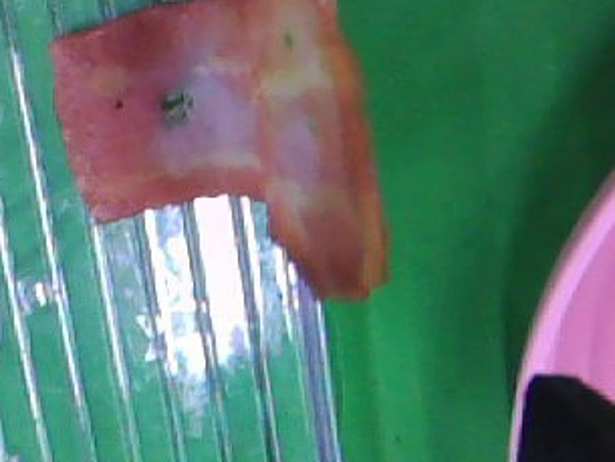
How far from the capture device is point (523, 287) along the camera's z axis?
224 millimetres

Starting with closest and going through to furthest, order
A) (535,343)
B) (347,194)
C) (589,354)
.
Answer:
(347,194) → (535,343) → (589,354)

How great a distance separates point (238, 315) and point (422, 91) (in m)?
0.065

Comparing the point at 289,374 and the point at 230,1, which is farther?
the point at 289,374

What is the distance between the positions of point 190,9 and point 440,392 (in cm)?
10.3

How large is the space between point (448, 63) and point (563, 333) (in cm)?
6.0

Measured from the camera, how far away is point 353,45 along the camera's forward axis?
0.211 meters

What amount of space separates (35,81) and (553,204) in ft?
0.379

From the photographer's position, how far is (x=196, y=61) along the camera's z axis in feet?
0.685

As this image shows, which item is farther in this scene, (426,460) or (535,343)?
(426,460)

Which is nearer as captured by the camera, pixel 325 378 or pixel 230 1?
pixel 230 1

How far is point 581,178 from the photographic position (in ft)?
0.713

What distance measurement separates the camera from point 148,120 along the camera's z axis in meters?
0.211

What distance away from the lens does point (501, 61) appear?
0.211m

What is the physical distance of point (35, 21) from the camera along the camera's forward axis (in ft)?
0.691

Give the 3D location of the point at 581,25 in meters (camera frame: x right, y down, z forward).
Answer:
(0.056, -0.042, 0.209)

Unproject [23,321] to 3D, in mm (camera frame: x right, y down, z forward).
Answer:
(-66, 21, 229)

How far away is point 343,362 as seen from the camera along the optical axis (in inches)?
9.08

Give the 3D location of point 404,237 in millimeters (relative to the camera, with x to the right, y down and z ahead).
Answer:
(21, 1, 222)

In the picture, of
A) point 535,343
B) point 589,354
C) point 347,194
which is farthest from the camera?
point 589,354

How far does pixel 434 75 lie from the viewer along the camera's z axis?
0.212 meters

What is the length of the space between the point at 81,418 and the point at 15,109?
0.075 meters
